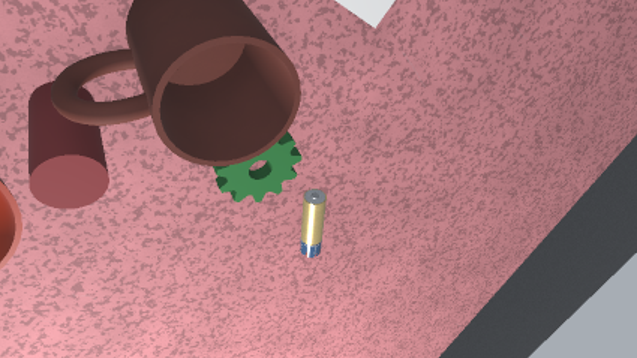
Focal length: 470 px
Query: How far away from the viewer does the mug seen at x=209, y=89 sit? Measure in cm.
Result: 26.9 cm or so.
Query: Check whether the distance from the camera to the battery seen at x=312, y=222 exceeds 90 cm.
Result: no
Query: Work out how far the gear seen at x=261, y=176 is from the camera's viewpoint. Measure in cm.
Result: Estimated at 33.4 cm.
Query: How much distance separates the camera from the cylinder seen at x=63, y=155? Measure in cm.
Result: Around 20.1 cm.
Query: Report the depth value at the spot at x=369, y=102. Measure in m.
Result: I'd say 0.343 m.
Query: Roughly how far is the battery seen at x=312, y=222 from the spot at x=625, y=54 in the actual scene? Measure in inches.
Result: Around 13.4 in.
